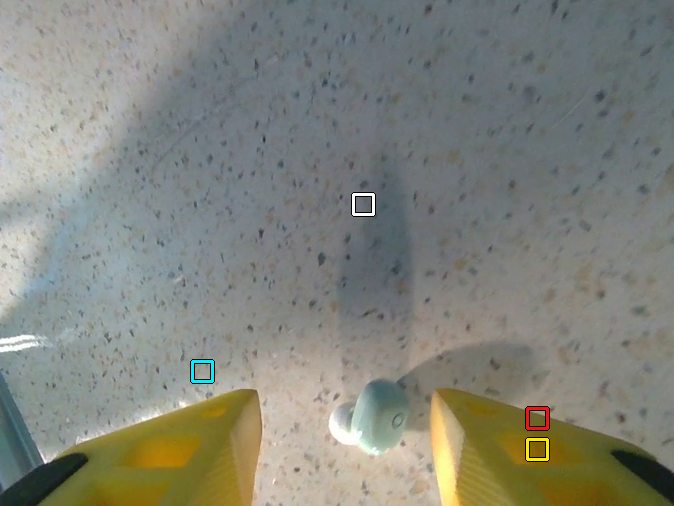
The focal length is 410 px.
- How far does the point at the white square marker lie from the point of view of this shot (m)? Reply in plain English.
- The depth of the point at the white square marker is 0.136 metres.
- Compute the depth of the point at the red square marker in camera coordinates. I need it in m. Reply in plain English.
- The point at the red square marker has a depth from the camera of 0.074 metres.
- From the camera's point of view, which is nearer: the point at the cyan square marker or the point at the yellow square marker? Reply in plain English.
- Comparing how far the point at the cyan square marker and the point at the yellow square marker are from the camera, the nearer is the point at the yellow square marker.
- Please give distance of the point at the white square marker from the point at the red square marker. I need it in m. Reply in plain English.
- The point at the white square marker and the point at the red square marker are 0.082 metres apart.
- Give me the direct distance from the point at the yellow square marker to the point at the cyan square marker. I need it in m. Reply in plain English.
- A string stretched from the point at the yellow square marker to the point at the cyan square marker would measure 0.132 metres.
